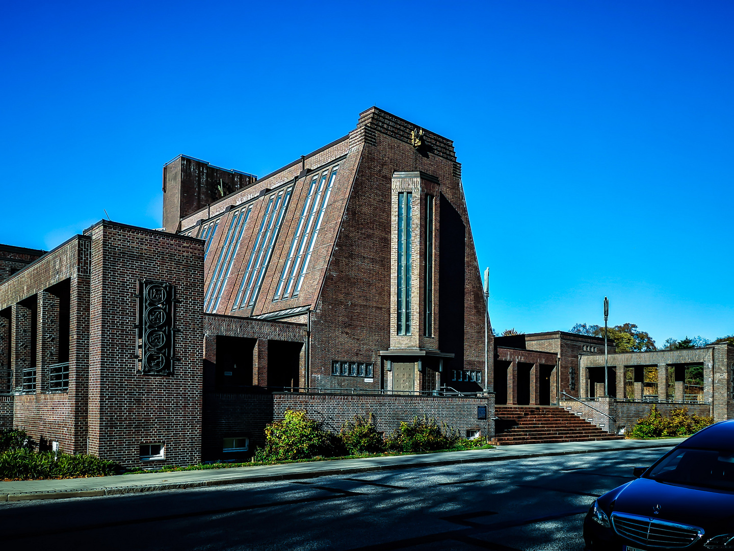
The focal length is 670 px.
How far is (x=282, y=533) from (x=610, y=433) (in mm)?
29914

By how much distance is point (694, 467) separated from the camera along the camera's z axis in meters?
8.25

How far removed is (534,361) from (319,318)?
64.9 feet

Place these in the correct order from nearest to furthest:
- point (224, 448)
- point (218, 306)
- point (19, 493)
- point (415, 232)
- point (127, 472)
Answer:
point (19, 493) < point (127, 472) < point (224, 448) < point (415, 232) < point (218, 306)

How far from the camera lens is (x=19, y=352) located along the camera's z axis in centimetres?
2431

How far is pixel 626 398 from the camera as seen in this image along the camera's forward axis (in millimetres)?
48781

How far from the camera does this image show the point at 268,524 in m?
10.5

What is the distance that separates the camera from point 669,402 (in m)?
40.9

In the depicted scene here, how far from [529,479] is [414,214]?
20.9m

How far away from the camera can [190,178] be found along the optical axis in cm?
5606

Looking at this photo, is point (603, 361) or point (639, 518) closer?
point (639, 518)

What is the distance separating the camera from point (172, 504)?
12.6 metres

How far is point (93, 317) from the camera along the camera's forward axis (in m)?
18.7

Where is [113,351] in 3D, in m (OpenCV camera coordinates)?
(-6.92, 2.07, 18.23)

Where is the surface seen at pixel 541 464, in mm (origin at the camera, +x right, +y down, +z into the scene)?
(5650, 6113, 21641)

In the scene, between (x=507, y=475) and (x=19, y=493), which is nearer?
(x=19, y=493)

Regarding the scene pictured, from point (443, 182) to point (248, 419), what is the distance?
22.3 meters

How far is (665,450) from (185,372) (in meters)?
19.6

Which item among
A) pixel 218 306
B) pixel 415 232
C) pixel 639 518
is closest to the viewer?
pixel 639 518

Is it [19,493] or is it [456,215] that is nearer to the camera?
[19,493]

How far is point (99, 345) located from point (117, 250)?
8.77 ft

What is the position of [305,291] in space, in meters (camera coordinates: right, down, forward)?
(-3.11, 0.79, 33.81)

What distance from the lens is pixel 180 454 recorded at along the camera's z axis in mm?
19031
